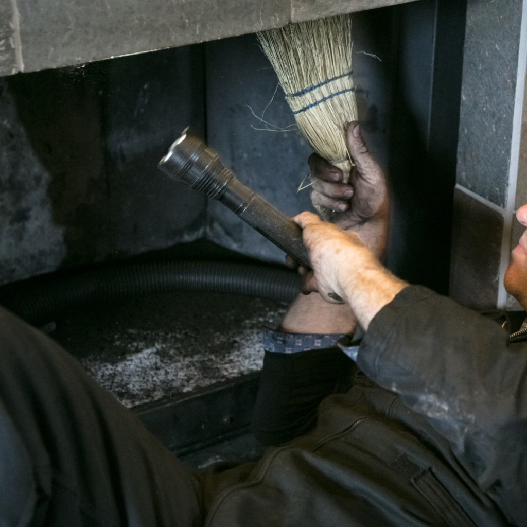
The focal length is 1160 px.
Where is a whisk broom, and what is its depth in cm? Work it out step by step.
Position in the image: (317, 81)
Edges: (302, 22), (345, 180)
Size in the image = sqrt((345 - 302)**2 + (180 - 22)**2) = 164 px
Real size ~ 22.0 cm
Depth = focal length * real size / size in the image = 1160 * 22.0 / 164 = 155.6 cm
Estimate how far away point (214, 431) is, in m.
1.742
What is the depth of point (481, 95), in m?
1.600
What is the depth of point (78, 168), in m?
1.851
